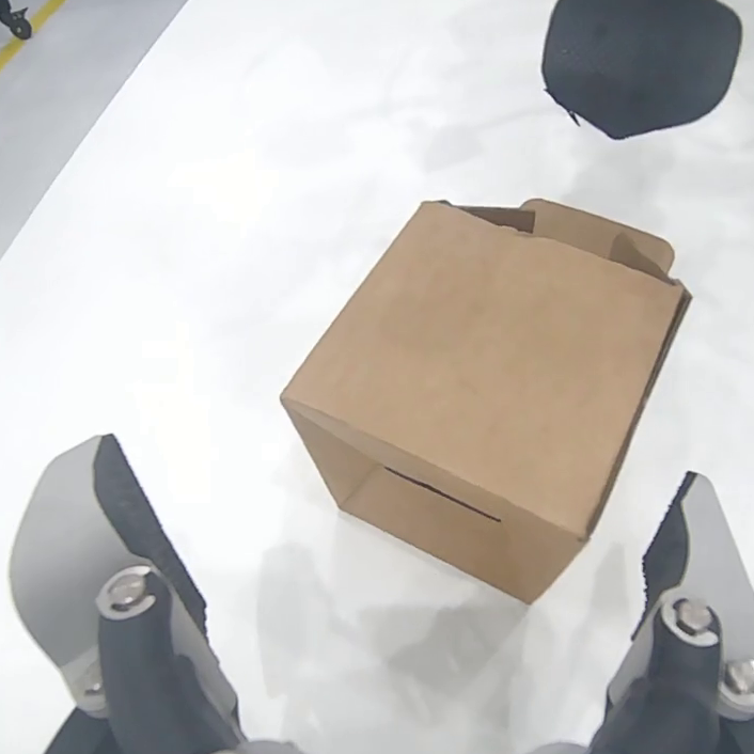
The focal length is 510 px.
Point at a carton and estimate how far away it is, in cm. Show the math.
Position in the image: (466, 409)
Endpoints: (351, 298), (628, 438)
Span in pixels = √((628 − 351)² + (438 − 298)²) = 310 px
Real span ≈ 8.1 cm
Depth = focal length × real span ÷ span in pixels = 510 × 8.1 ÷ 310 = 13.3 cm
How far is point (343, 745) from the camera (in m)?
0.16
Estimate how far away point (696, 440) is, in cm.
20.6
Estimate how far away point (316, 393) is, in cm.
12.9
